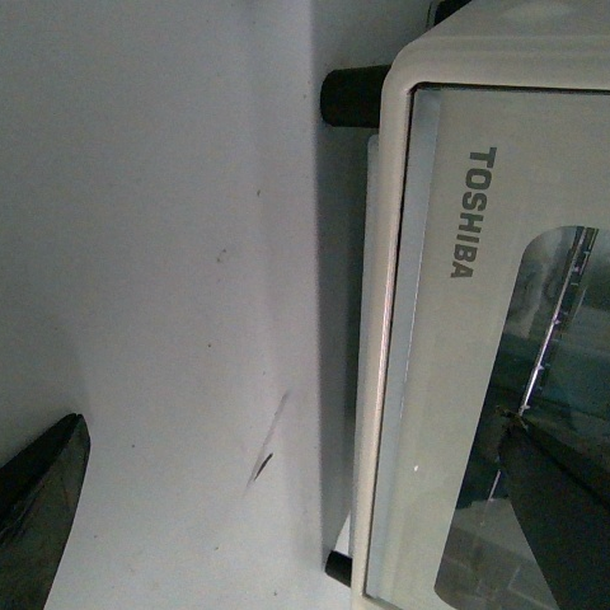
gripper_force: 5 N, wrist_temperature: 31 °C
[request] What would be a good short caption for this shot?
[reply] Gripper's view of a Toshiba appliance
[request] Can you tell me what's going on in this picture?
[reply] A pale Toshiba appliance with a dark glass window in its door appears turned on its side beside a scuffed light-coloured surface, with dark gripper fingers at the edges of the view.
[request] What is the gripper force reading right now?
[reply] The gripper force reads 5 N.
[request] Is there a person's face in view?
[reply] No, there isn't.
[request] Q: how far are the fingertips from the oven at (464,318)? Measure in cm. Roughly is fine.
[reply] 9 centimeters
